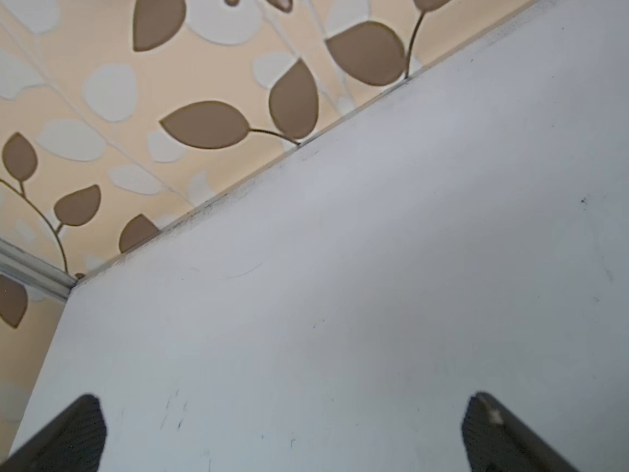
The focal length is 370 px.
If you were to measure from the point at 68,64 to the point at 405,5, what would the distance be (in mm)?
393

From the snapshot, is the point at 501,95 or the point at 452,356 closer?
the point at 452,356

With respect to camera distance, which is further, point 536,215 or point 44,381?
point 44,381

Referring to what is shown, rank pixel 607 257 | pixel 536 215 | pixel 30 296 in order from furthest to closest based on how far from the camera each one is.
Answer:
pixel 30 296, pixel 536 215, pixel 607 257

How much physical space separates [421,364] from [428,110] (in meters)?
0.251

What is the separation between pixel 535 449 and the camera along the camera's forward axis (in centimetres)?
8.4

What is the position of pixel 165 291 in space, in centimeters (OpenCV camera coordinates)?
(-19.9, 6.8, 47.8)

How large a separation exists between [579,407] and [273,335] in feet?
0.724

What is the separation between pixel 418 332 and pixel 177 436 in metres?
0.238

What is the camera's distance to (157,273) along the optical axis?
51.3 cm

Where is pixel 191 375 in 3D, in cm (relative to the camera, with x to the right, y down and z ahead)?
(-12.6, 13.1, 37.6)

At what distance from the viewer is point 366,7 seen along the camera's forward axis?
40.0cm

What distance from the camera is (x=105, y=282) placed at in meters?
0.580

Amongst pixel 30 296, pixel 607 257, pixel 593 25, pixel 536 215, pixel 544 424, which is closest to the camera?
pixel 544 424

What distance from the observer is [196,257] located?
48.4 centimetres

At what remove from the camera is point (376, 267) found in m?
0.331

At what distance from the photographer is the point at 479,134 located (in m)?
0.351

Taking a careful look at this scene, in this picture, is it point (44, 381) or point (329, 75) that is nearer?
point (329, 75)

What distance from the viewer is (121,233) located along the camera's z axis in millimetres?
585

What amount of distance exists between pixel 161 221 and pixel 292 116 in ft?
0.892

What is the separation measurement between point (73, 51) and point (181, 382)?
0.366m

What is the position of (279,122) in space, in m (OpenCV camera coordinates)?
(-0.048, -0.143, 0.483)

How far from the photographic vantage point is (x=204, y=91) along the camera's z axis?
1.441 feet
